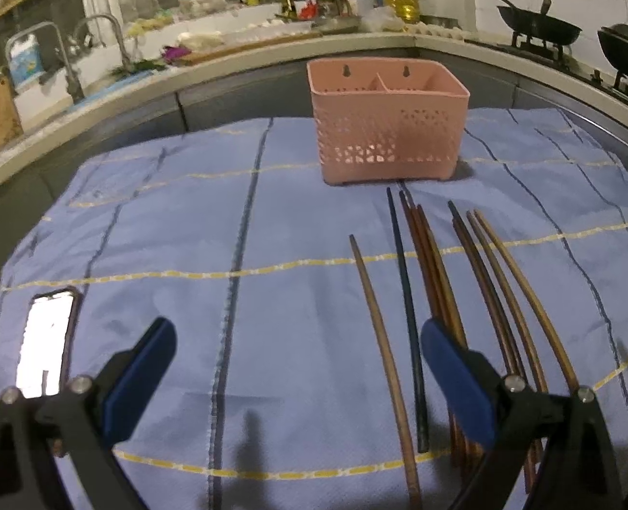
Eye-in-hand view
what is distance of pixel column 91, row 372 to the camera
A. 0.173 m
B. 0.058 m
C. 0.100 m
A

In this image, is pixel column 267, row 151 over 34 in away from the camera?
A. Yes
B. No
B

